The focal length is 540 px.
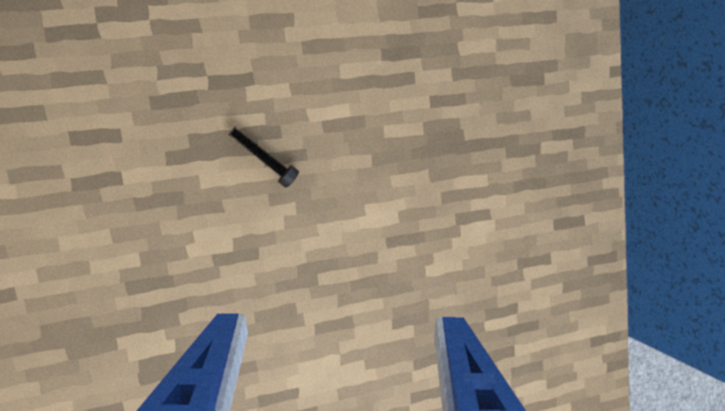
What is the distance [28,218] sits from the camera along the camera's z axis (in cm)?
33.7

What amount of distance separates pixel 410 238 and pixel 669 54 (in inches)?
17.97

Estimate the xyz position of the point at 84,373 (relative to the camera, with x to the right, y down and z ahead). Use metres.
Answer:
(-0.184, 0.111, 0.358)

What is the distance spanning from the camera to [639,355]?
1328 mm

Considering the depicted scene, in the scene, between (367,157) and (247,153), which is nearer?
(247,153)

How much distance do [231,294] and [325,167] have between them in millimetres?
111

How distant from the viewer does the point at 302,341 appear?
15.63 inches

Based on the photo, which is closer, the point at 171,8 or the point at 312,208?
the point at 171,8

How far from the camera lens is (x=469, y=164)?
41.6cm

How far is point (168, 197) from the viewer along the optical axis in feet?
1.176

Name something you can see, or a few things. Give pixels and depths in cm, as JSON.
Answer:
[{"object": "bolt", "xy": [267, 158], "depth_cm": 36.2}]

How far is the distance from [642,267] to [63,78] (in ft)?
2.354

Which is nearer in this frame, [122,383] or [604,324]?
[122,383]

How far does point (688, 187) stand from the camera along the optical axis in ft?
2.131

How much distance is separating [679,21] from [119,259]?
25.37 inches

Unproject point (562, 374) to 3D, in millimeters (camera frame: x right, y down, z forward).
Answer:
(173, 146, 466)

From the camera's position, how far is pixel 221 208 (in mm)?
369

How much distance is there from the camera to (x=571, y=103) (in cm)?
43.4
